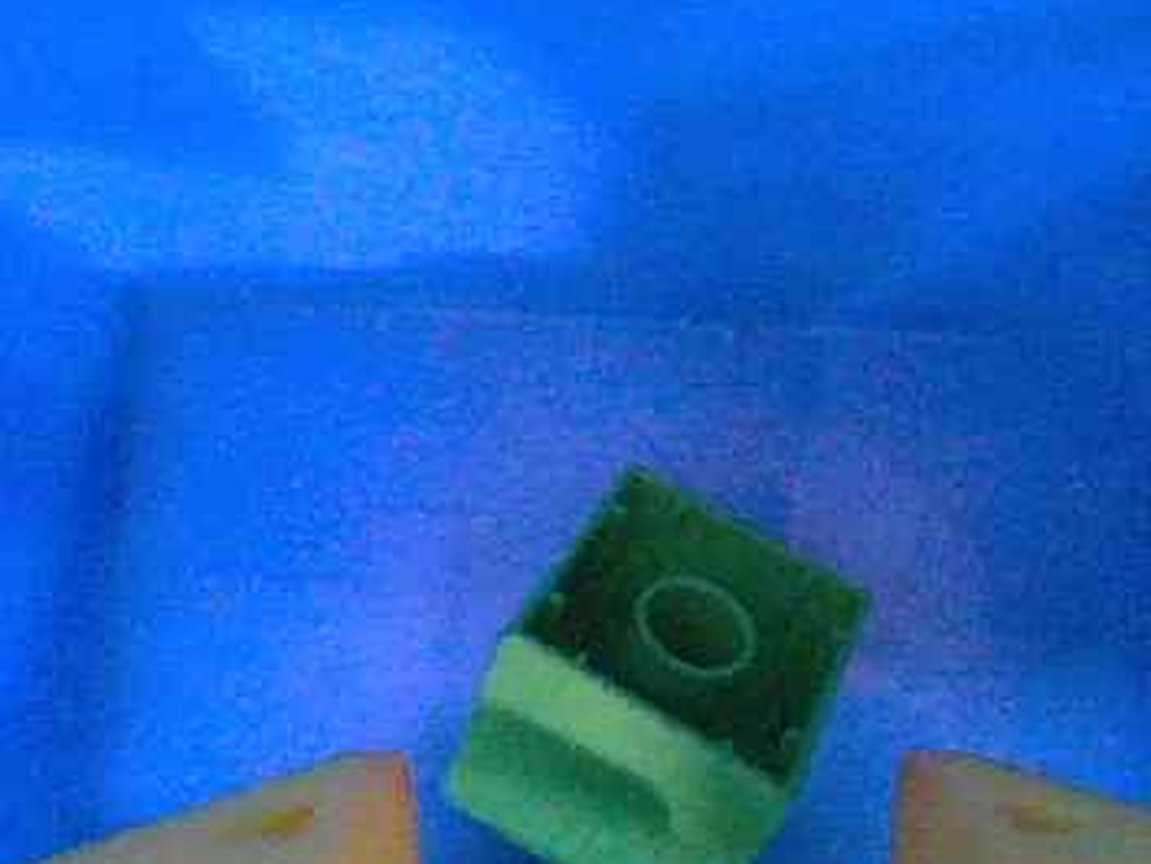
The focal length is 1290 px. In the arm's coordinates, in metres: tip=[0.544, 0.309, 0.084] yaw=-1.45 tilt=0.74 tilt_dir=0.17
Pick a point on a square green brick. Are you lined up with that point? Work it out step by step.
Square green brick: at (662, 698)
Spot straight below the gripper: (665, 792)
Error right in the picture ≈ -0.001 m
Error up in the picture ≈ 0.009 m
Picture right, in the arm's axes = (cos(yaw), sin(yaw)) = (cos(-1.45), sin(-1.45)) = (0.121, -0.993)
Picture up, in the arm's axes = (-sin(yaw), cos(yaw)) = (0.993, 0.121)
Move = error right × picture right + error up × picture up = -0.001 × (0.121, -0.993) + 0.009 × (0.993, 0.121) = (0.009, 0.002) m
Goal = tip + move = (0.544, 0.309) + (0.009, 0.002) = (0.553, 0.311) m
Distance to move = √(0.009² + 0.002²) = 0.009 m
Lined up (within 0.02 m)? 0.009 < 0.02, so yes
